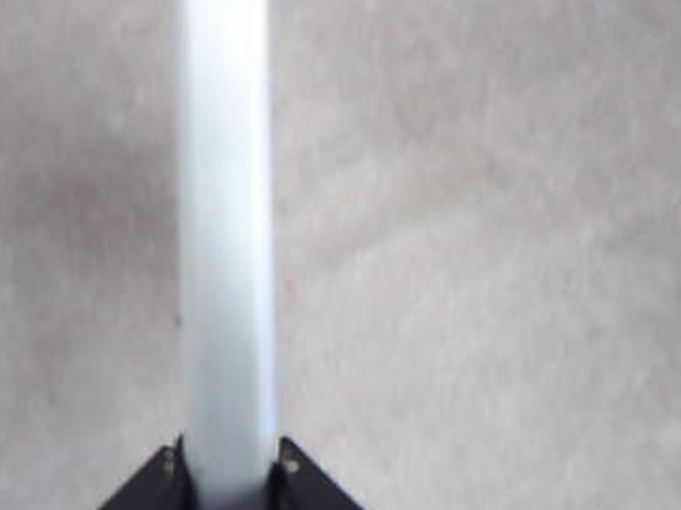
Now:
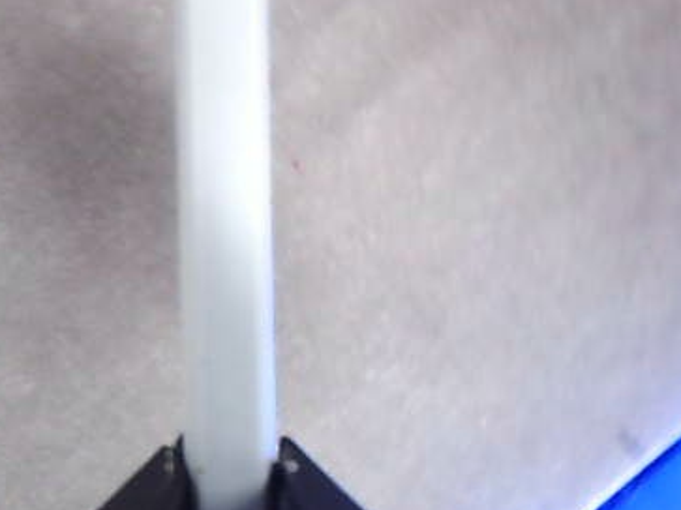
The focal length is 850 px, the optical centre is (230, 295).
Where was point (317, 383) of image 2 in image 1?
hidden
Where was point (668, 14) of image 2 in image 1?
[632, 231]
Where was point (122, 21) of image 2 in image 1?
[161, 128]
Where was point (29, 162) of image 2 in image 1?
[48, 232]
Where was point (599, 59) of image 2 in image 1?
[568, 255]
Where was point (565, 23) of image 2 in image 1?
[544, 219]
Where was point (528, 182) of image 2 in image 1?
[490, 349]
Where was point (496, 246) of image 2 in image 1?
[452, 399]
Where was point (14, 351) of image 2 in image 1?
out of view
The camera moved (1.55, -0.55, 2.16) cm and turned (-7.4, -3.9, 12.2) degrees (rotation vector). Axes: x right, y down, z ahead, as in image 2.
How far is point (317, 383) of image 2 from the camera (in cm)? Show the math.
Match in image 1: hidden, so can't triangulate
Estimated depth: about 28.1 cm
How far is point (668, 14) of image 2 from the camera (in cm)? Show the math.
Match in image 1: (632, 231)
Lens distortion: small
With the camera's turn undone = (632, 231) rotated by (7.4, 3.9, -12.2) degrees = (680, 19)
Shift in x = 680 - 668 = 12 px
Pixels from centre = 680 - 230 = 450 px
Depth = (focal length * move right - pixels from centre * move ahead) / shift = (850 * 1.55 - 450 * 2.16) / 12 = (1317.5 - 972) / 12 = 345.5 / 12 = 28.8 cm
